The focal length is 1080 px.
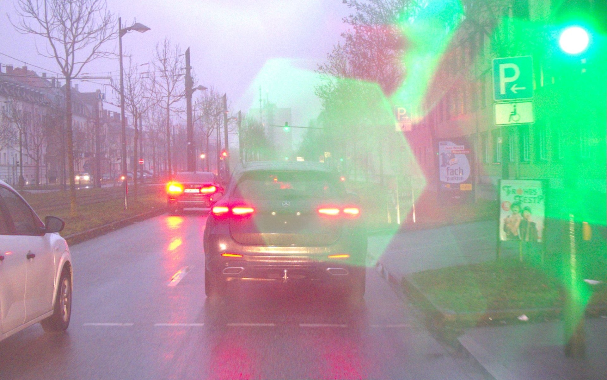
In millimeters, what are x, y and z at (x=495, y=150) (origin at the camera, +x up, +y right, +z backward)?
(504, 2741, -15272)

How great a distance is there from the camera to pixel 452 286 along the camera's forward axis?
498 inches

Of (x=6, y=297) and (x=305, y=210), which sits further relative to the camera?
(x=305, y=210)

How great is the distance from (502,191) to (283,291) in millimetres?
4905

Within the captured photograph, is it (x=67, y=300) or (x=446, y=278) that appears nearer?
(x=67, y=300)

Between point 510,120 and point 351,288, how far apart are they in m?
4.88

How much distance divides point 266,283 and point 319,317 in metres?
0.66

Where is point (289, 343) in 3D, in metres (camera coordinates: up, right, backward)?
(-1.65, -0.13, -11.45)

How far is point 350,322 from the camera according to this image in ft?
37.4

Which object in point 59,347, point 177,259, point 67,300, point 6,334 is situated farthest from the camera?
point 177,259

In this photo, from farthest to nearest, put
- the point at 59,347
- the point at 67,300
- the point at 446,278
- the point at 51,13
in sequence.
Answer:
the point at 51,13, the point at 446,278, the point at 67,300, the point at 59,347

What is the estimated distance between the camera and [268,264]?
11525mm

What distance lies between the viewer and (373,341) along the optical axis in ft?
37.2

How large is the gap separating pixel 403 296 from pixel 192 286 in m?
2.24

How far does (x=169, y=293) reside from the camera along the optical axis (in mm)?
11337

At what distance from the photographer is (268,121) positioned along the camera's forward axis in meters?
11.5

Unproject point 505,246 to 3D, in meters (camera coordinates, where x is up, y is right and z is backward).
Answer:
(-0.84, 2.87, -15.22)

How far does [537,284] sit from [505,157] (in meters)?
2.95

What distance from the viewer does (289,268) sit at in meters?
11.5

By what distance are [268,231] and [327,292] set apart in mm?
902

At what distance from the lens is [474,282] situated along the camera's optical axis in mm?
12916

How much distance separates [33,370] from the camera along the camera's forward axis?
319 inches

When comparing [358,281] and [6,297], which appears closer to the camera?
[6,297]
